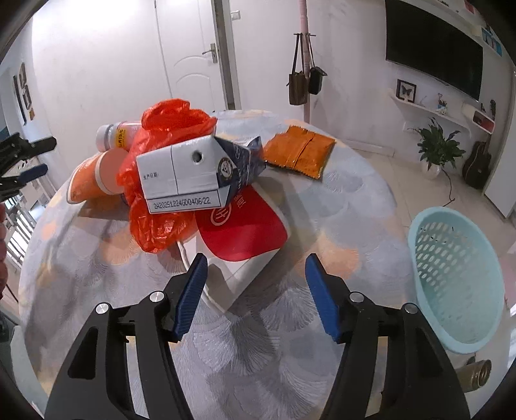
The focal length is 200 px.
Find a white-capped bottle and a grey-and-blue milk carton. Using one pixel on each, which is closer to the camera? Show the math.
White-capped bottle: at (113, 136), depth: about 18.2 cm
Grey-and-blue milk carton: at (187, 174), depth: about 9.3 cm
Depths: 9.3 < 18.2
Closer to the camera: grey-and-blue milk carton
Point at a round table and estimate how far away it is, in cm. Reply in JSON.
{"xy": [322, 210], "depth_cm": 17.7}
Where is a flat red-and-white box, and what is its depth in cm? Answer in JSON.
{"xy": [245, 233], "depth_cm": 12.0}
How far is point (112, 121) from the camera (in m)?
1.26
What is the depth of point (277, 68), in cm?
130.9
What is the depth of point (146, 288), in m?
0.13
